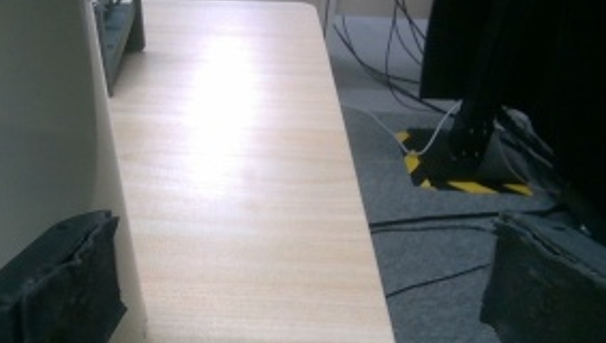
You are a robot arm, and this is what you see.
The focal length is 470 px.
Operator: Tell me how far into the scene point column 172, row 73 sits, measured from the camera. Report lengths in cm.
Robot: The depth is 36 centimeters.
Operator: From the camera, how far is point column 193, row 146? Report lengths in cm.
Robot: 27 centimeters, roughly.
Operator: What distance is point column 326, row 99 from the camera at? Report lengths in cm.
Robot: Depth: 34 centimeters.
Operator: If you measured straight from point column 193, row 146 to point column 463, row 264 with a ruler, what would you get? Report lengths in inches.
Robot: The distance is about 41 inches.
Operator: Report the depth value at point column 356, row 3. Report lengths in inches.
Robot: Close to 65 inches.
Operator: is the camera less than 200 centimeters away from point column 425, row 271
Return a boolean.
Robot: True
